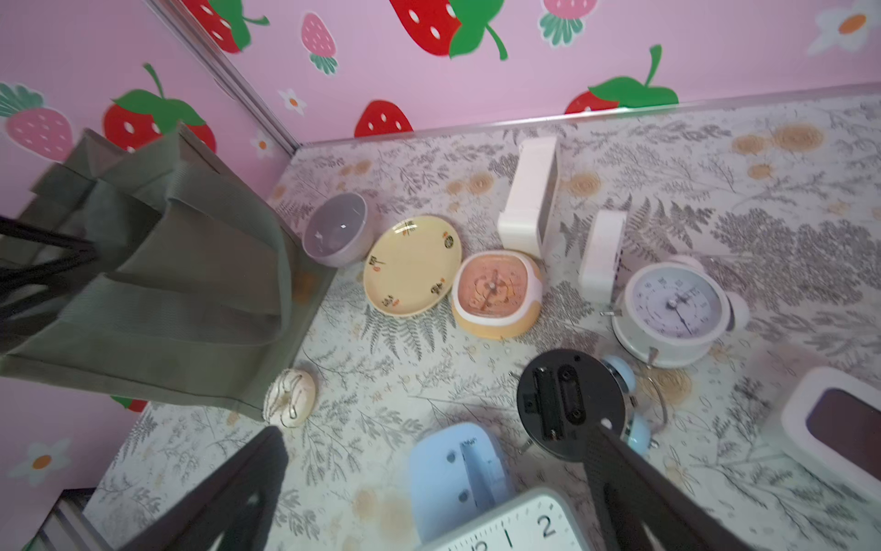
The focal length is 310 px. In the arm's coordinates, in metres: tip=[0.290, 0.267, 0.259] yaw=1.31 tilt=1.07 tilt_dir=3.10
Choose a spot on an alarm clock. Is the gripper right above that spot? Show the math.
Alarm clock: at (674, 308)
Spot straight below the gripper: (532, 471)
Error right in the picture ≈ 0.144 m
Error up in the picture ≈ 0.114 m
Picture right, in the arm's axes = (cos(yaw), sin(yaw)) = (cos(1.31), sin(1.31)) = (0.258, 0.966)
Picture up, in the arm's axes = (-sin(yaw), cos(yaw)) = (-0.966, 0.258)
Move = error right × picture right + error up × picture up = 0.144 × (0.258, 0.966) + 0.114 × (-0.966, 0.258) = (-0.073, 0.169) m
New position = tip + move = (0.290, 0.267) + (-0.073, 0.169) = (0.217, 0.436) m
Length of the move = √((-0.073)² + 0.169²) = 0.184 m
Lined up (within 0.02 m)? 0.184 ≥ 0.02, so no
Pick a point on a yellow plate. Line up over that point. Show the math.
Yellow plate: at (414, 259)
Spot straight below the gripper: (532, 471)
Error right in the picture ≈ -0.130 m
Error up in the picture ≈ 0.250 m
Picture right, in the arm's axes = (cos(yaw), sin(yaw)) = (cos(1.31), sin(1.31)) = (0.258, 0.966)
Picture up, in the arm's axes = (-sin(yaw), cos(yaw)) = (-0.966, 0.258)
Move = error right × picture right + error up × picture up = -0.130 × (0.258, 0.966) + 0.250 × (-0.966, 0.258) = (-0.275, -0.061) m
New position = tip + move = (0.290, 0.267) + (-0.275, -0.061) = (0.015, 0.206) m
Length of the move = √((-0.275)² + (-0.061)²) = 0.282 m
Lined up already (within 0.02 m)? 0.282 ≥ 0.02, so no
